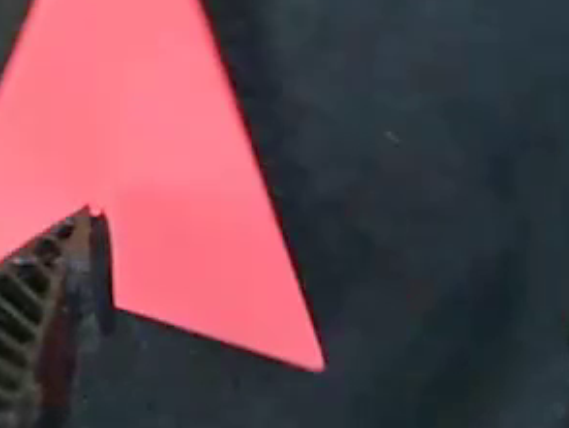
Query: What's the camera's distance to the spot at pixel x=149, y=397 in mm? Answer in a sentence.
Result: Its depth is about 161 mm.
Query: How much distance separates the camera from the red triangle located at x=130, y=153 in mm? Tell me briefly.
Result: About 137 mm.
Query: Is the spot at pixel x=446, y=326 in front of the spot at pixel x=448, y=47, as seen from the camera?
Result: No
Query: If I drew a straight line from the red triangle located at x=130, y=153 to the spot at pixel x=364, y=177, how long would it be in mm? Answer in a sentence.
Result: My estimate is 41 mm.
